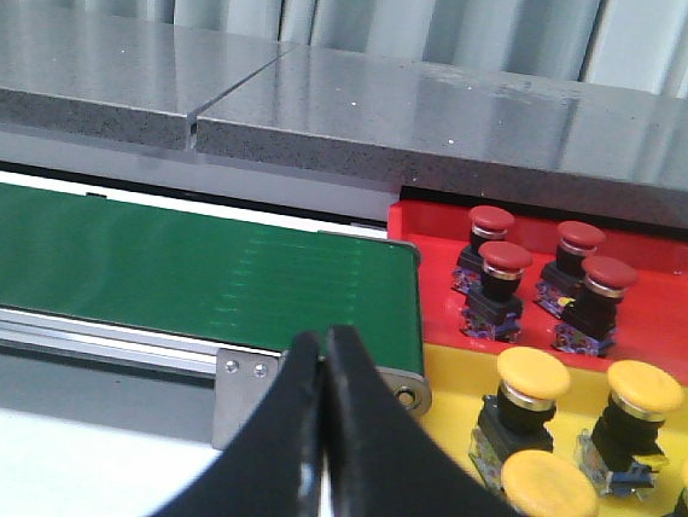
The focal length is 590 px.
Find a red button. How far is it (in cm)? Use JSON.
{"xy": [607, 272], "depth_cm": 41.9}
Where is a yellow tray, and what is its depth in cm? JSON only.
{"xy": [462, 375], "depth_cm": 40.0}
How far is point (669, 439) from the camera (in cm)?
38.4
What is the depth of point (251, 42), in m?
1.10
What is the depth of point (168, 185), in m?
0.66
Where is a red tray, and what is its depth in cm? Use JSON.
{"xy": [664, 318], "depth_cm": 52.3}
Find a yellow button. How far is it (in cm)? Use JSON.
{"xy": [543, 486], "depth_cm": 24.4}
